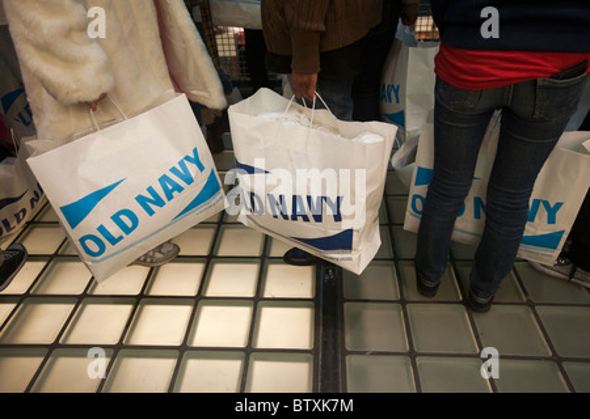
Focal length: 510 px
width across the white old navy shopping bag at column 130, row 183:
1.3 ft
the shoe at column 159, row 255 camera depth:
5.2 ft
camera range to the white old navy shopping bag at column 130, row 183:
4.0 ft
